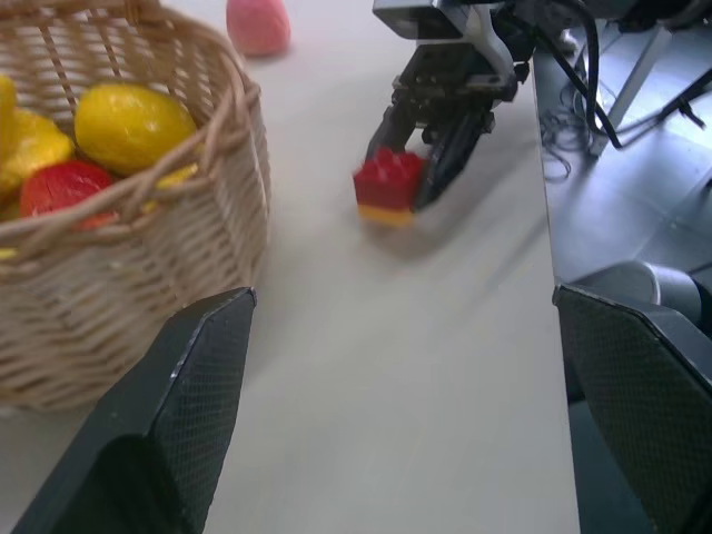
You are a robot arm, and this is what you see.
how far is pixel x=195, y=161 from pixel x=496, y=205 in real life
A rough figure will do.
Around 8 in
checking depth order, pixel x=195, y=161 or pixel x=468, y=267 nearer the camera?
Pixel x=195, y=161
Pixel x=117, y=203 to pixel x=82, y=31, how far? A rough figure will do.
Around 8 in
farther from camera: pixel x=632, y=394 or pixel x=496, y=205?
Pixel x=496, y=205
